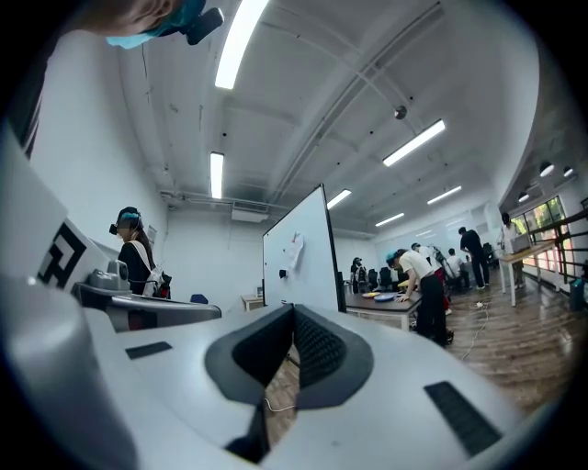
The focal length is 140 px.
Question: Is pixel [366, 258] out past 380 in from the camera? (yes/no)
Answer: No.

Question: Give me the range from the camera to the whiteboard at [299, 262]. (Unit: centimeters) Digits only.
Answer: 103

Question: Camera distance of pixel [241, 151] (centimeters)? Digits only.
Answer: 237

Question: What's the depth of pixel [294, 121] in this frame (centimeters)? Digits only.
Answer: 197

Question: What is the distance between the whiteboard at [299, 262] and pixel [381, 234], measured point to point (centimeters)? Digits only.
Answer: 612

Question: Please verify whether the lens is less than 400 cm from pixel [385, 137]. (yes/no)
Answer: Yes.

